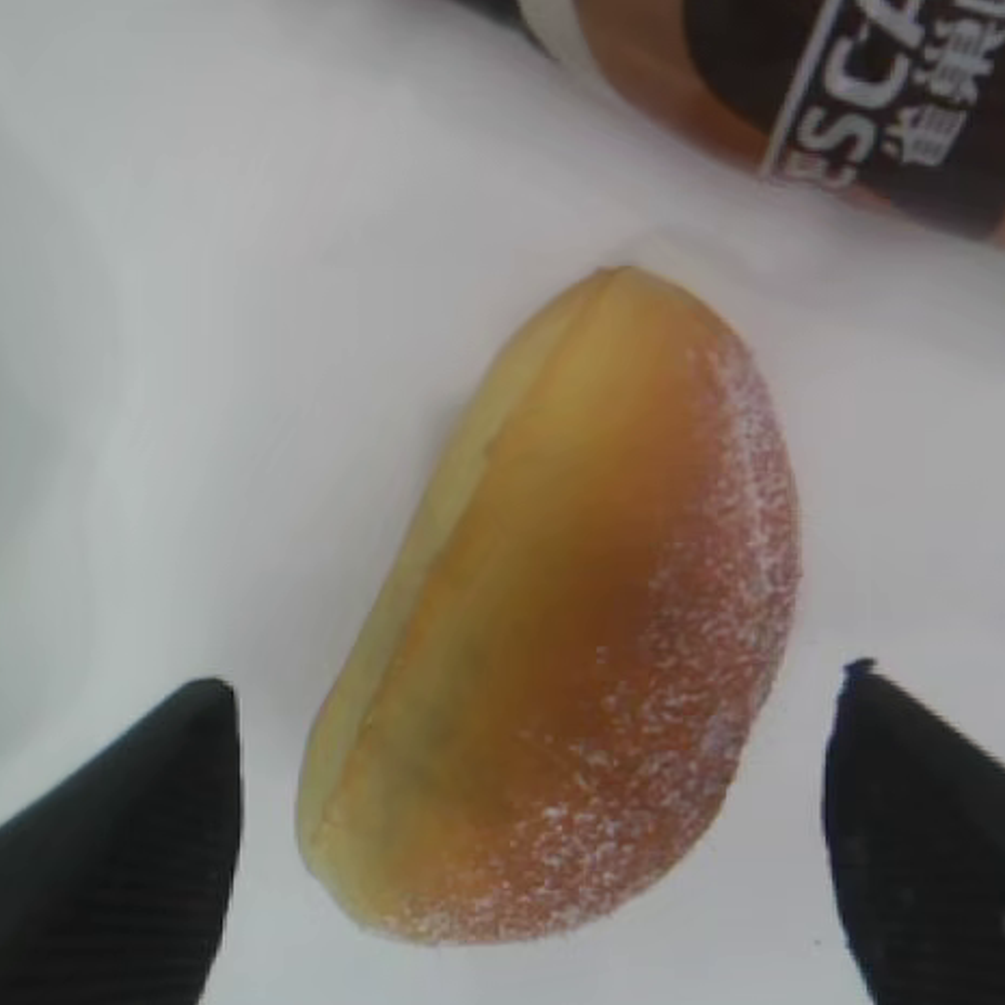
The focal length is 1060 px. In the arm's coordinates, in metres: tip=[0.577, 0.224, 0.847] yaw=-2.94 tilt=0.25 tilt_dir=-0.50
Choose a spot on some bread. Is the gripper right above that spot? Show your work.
Bread: at (565, 640)
Spot straight below the gripper: (559, 678)
Offset right in the image ≈ 0.000 m
Offset up in the image ≈ 0.005 m
Image right, in the arm's axes = (cos(yaw), sin(yaw)) = (cos(-2.94), sin(-2.94)) = (-0.980, -0.200)
Image up, in the arm's axes = (-sin(yaw), cos(yaw)) = (0.200, -0.980)
Move = offset right × image right + offset up × image up = 0.000 × (-0.980, -0.200) + 0.005 × (0.200, -0.980) = (0.001, -0.005) m
Target = tip + move = (0.577, 0.224) + (0.001, -0.005) = (0.578, 0.219) m
Length of the move = √(0.001² + (-0.005)²) = 0.005 m
Lined up (within 0.02 m)? 0.005 < 0.02, so yes
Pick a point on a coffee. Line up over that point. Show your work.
Coffee: at (900, 100)
Spot straight below the gripper: (559, 678)
Offset right in the image ≈ 0.039 m
Offset up in the image ≈ 0.074 m
Image right, in the arm's axes = (cos(yaw), sin(yaw)) = (cos(-2.94), sin(-2.94)) = (-0.980, -0.200)
Image up, in the arm's axes = (-sin(yaw), cos(yaw)) = (0.200, -0.980)
Move = offset right × image right + offset up × image up = 0.039 × (-0.980, -0.200) + 0.074 × (0.200, -0.980) = (-0.023, -0.080) m
Target = tip + move = (0.577, 0.224) + (-0.023, -0.080) = (0.554, 0.144) m
Length of the move = √((-0.023)² + (-0.080)²) = 0.083 m
Already lined up (within 0.02 m)? 0.083 ≥ 0.02, so no
